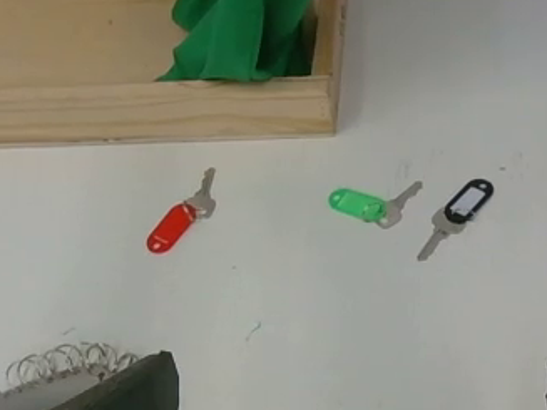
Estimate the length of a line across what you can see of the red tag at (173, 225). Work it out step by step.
Physical span ≈ 4.7 cm
Opposite edges: (150, 251), (190, 206)
Span in the image = √((190 − 150)² + (251 − 206)²) = 60 px
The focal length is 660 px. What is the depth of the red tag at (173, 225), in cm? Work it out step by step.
Depth = focal length × physical span ÷ span in the image = 660 × 4.7 ÷ 60 = 51.7 cm
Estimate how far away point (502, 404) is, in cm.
41.5
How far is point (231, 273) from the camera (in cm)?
48.4
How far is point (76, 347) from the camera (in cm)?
46.0
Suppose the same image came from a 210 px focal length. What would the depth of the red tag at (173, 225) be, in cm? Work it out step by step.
Depth = focal length × physical span ÷ span in the image = 210 × 4.7 ÷ 60 = 16.4 cm
